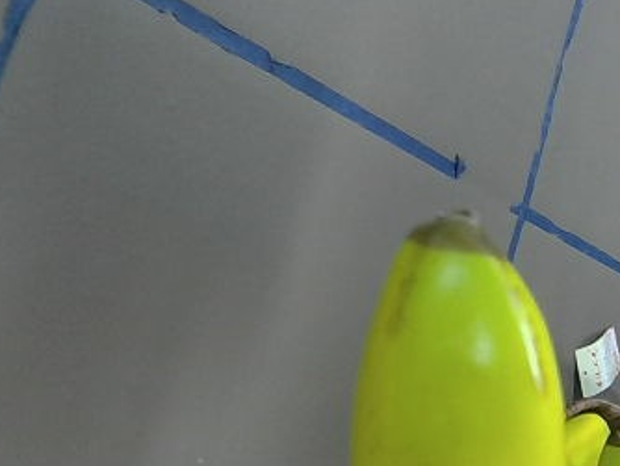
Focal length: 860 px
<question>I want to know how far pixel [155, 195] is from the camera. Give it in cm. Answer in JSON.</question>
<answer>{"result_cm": 40.0}</answer>
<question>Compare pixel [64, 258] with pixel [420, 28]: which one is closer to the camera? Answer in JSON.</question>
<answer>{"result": "pixel [64, 258]"}</answer>
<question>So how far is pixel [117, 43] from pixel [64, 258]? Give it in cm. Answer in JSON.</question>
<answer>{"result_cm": 9.4}</answer>
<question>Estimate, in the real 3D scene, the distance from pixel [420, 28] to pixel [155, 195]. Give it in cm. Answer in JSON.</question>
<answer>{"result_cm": 20.6}</answer>
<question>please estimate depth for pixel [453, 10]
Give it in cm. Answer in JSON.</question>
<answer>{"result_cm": 53.2}</answer>
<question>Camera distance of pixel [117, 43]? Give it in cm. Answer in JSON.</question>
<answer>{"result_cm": 37.3}</answer>
